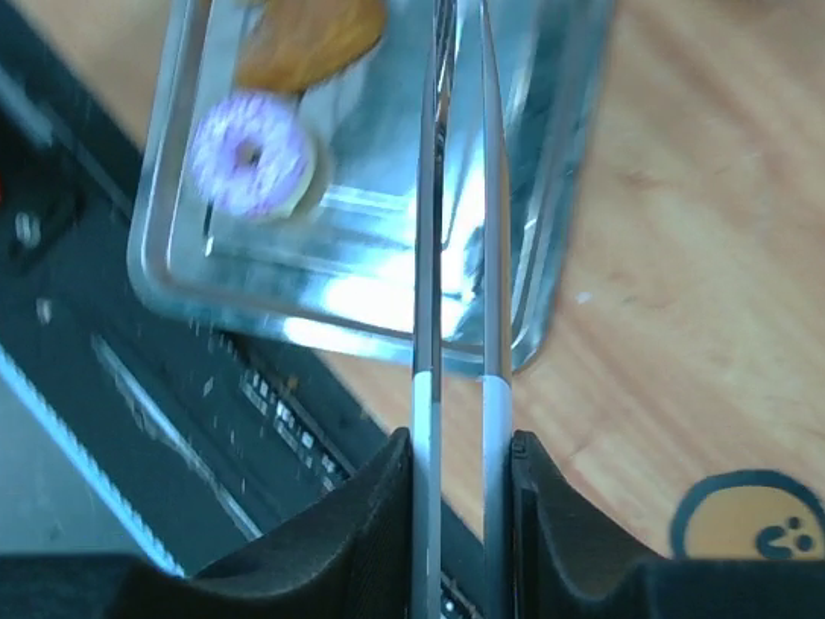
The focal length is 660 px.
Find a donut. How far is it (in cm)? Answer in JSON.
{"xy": [251, 158], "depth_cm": 36.7}
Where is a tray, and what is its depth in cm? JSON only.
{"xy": [304, 280], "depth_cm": 39.3}
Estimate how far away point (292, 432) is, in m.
0.397
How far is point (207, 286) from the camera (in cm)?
40.1
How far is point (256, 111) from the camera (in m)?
0.366
